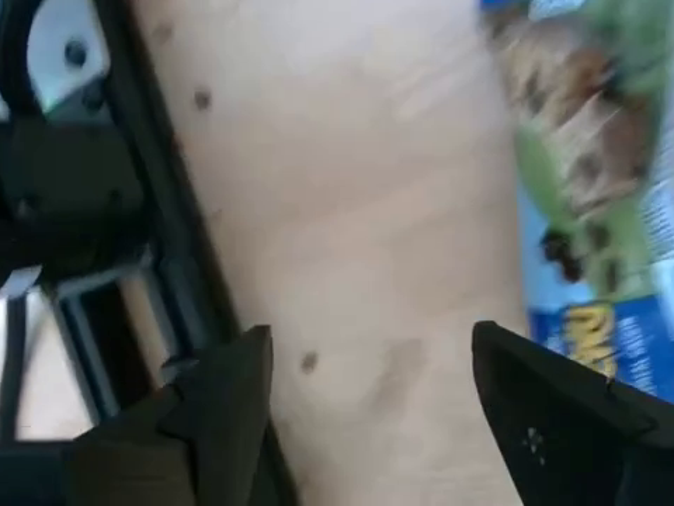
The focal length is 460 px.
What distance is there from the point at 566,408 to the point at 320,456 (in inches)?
5.49

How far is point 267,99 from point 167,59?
0.049 m

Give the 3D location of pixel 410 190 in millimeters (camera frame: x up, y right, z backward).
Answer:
(21, 25, -154)

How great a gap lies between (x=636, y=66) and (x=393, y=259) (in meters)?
0.087

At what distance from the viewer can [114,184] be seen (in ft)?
0.399

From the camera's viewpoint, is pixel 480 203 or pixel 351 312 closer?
pixel 480 203

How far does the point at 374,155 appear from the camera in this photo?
157 mm

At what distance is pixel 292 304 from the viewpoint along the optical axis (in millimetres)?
180

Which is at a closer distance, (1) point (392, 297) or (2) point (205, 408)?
(2) point (205, 408)

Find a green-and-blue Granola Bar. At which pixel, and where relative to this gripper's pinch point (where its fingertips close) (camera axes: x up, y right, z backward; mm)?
(597, 211), offset (32, 65, -18)

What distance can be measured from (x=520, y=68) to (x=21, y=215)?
141 millimetres

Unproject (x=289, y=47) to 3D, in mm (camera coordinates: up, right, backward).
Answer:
(73, -17, -161)

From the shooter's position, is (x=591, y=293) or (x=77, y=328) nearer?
(x=591, y=293)

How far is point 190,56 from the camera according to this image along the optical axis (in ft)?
0.583

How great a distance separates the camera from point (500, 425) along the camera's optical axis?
0.092 m

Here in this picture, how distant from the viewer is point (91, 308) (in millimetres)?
207

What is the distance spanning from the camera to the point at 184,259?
162mm

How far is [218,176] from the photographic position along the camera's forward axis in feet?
0.600
